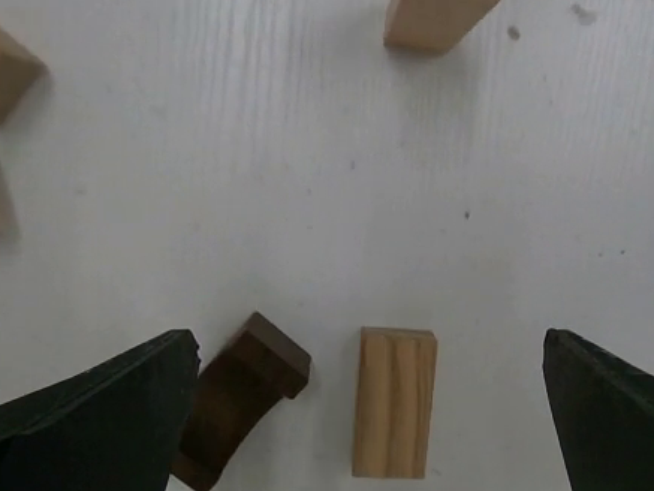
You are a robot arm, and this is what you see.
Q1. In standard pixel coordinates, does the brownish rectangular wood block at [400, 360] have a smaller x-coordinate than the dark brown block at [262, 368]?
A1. no

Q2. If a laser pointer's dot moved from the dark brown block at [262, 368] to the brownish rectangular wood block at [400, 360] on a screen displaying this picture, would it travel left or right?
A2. right

